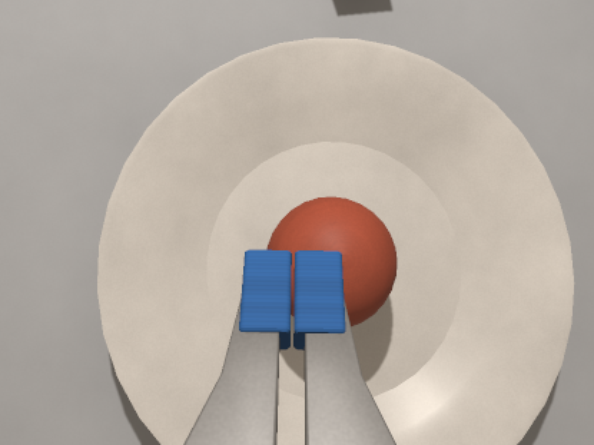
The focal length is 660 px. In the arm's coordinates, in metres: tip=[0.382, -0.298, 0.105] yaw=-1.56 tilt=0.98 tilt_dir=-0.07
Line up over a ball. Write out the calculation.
Ball: at (349, 238)
Going straight down, the gripper lands at: (254, 279)
Gap right in the picture ~ 0.032 m
Gap up in the picture ~ 0.015 m
Picture right, in the arm's axes = (cos(yaw), sin(yaw)) = (cos(-1.56), sin(-1.56)) = (0.011, -1.000)
Picture up, in the arm's axes = (-sin(yaw), cos(yaw)) = (1.000, 0.011)
Move = gap right * picture right + gap up * picture up = 0.032 * (0.011, -1.000) + 0.015 * (1.000, 0.011) = (0.015, -0.032) m
New position = tip + move = (0.382, -0.298) + (0.015, -0.032) = (0.397, -0.330) m
Length of the move = sqrt(0.015**2 + (-0.032)**2) = 0.035 m
Already lined up (within 0.02 m)? 0.035 >= 0.02, so no
